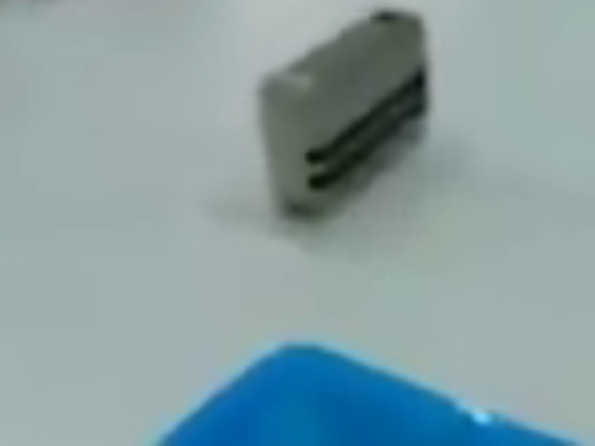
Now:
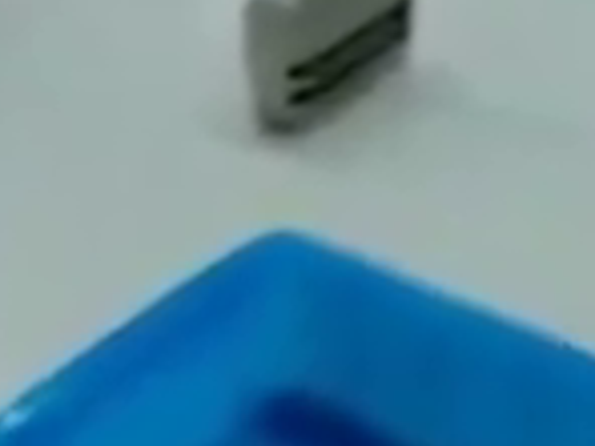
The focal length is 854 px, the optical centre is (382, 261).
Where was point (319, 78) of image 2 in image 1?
[338, 160]
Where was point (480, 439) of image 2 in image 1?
out of view
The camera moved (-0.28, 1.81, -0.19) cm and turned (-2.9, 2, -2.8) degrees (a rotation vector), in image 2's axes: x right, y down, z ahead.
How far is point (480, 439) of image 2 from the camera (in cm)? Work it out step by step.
Same point in image 1: out of view, so can't triangulate
Estimated depth ≈ 21.5 cm
